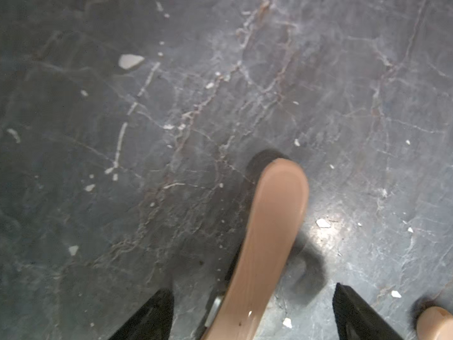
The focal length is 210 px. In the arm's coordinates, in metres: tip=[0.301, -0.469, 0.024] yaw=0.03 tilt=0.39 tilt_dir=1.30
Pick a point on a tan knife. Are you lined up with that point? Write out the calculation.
Tan knife: at (266, 250)
Where the gripper would land: (254, 302)
Error right in the picture ≈ 0.004 m
Error up in the picture ≈ 0.025 m
Picture right, in the arm's axes = (cos(yaw), sin(yaw)) = (cos(0.03), sin(0.03)) = (1.000, 0.030)
Picture up, in the arm's axes = (-sin(yaw), cos(yaw)) = (-0.030, 1.000)
Move = error right × picture right + error up × picture up = 0.004 × (1.000, 0.030) + 0.025 × (-0.030, 1.000) = (0.003, 0.025) m
Goal = tip + move = (0.301, -0.469) + (0.003, 0.025) = (0.304, -0.444) m
Length of the move = √(0.003² + 0.025²) = 0.025 m
Lined up (within 0.02 m)? 0.025 ≥ 0.02, so no
